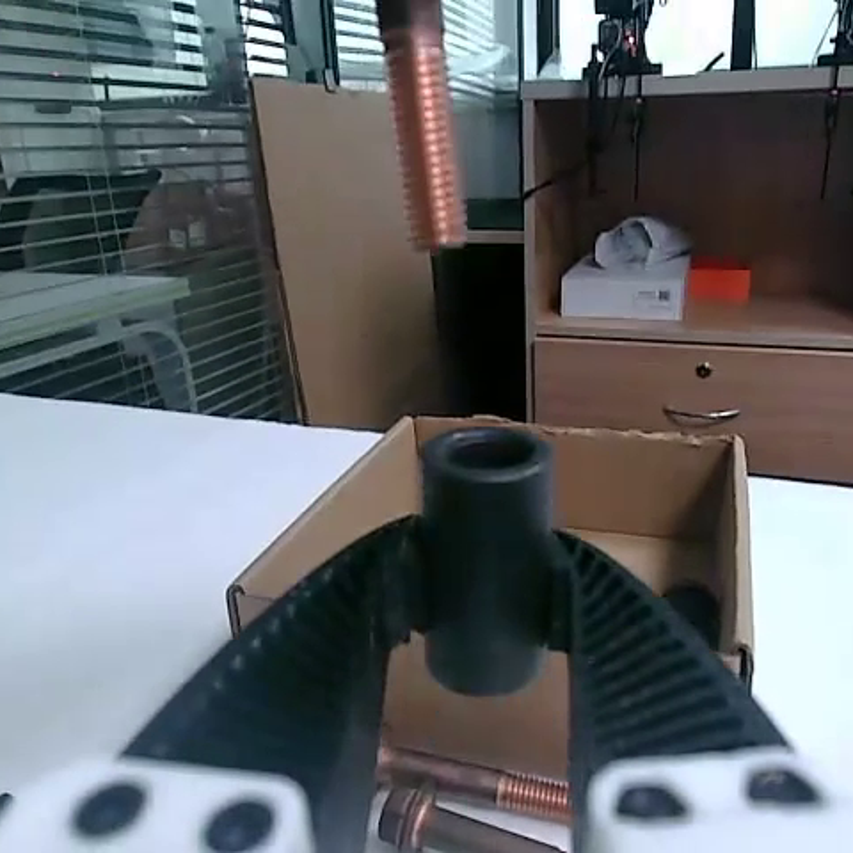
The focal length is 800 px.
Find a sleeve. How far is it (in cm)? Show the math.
Position in the image: (486, 551)
Edge pixels: (493, 427), (493, 695)
Size in the image = 695 − 427 = 268 px
Real size ≈ 4.1 cm
Depth = focal length × real size ÷ size in the image = 800 × 4.1 ÷ 268 = 12.2 cm
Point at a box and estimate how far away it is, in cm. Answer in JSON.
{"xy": [656, 491], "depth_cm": 33.1}
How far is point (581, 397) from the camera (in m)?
0.99
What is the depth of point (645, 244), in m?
1.07
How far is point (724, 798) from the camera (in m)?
0.07
